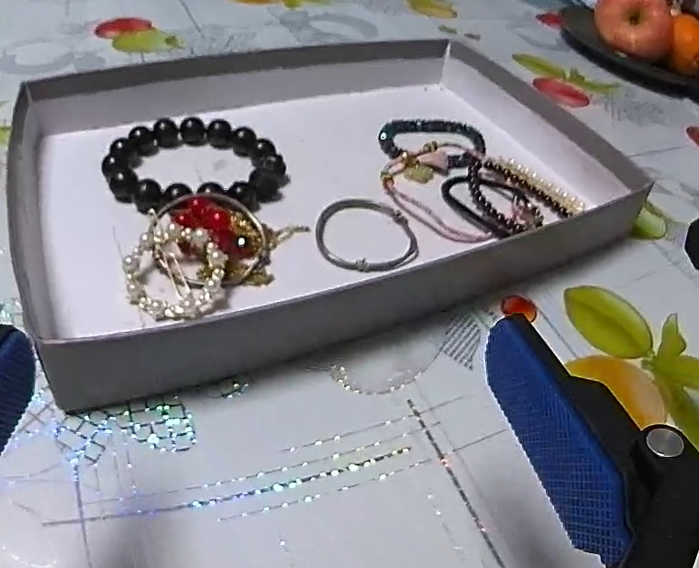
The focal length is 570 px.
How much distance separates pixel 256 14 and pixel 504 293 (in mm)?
375

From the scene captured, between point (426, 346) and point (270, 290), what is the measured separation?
0.07 meters

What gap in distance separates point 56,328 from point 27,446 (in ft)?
0.16

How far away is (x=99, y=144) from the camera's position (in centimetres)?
28.1

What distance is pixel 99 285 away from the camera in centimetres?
21.0

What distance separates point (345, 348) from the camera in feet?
0.70

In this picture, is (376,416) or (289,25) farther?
(289,25)

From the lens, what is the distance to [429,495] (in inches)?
6.90

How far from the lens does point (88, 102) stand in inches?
11.02

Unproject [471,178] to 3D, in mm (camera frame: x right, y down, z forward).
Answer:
(68, -56, 303)

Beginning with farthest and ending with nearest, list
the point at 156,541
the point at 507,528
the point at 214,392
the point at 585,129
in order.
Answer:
the point at 585,129, the point at 214,392, the point at 507,528, the point at 156,541

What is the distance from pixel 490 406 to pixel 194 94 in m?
0.24

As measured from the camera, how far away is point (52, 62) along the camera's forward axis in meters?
0.35

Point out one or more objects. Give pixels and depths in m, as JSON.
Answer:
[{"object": "tray", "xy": [262, 351], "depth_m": 0.189}]

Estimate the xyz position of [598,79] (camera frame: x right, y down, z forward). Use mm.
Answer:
(249, -184, 487)

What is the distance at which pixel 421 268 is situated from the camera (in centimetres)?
19.7

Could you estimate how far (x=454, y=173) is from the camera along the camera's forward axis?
0.32 metres

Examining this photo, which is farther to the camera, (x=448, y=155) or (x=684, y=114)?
(x=684, y=114)
